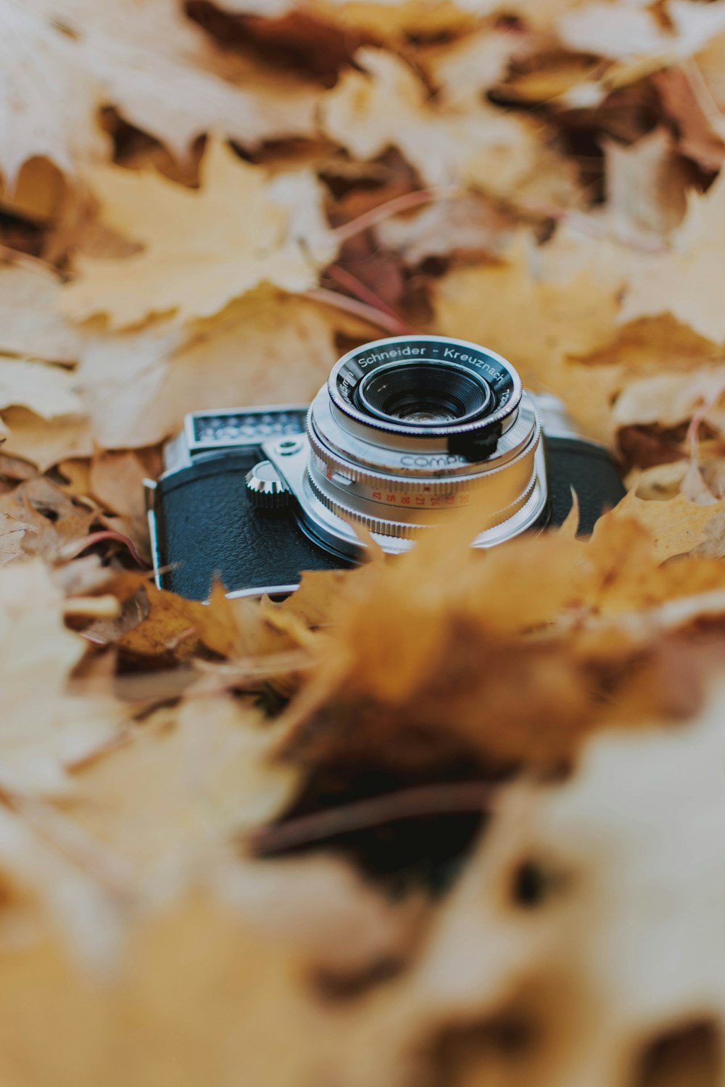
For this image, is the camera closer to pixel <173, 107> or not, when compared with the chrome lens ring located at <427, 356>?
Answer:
no
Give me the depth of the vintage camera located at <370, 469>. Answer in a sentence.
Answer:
The camera is separated from the vintage camera located at <370, 469> by 363 mm.
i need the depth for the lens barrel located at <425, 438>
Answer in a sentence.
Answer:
The range from the camera to the lens barrel located at <425, 438> is 360 mm.
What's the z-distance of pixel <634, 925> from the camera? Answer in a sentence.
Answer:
The estimated depth of pixel <634, 925> from the camera is 261 mm.
